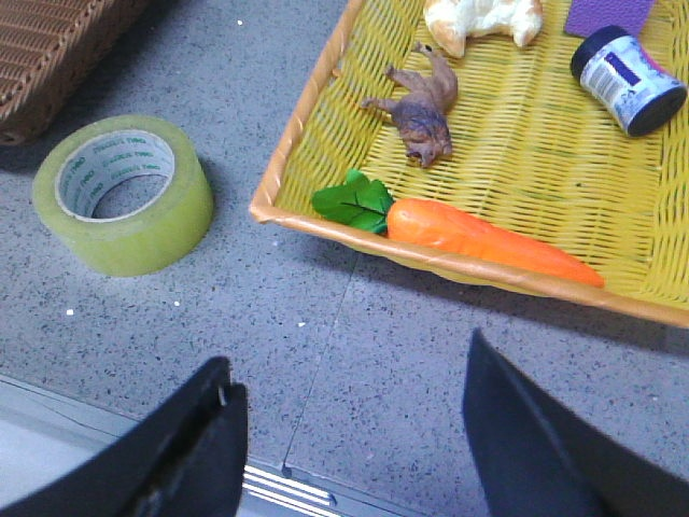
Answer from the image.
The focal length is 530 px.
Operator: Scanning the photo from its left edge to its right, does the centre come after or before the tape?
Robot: After
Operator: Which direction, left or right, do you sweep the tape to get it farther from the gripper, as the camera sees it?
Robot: Left
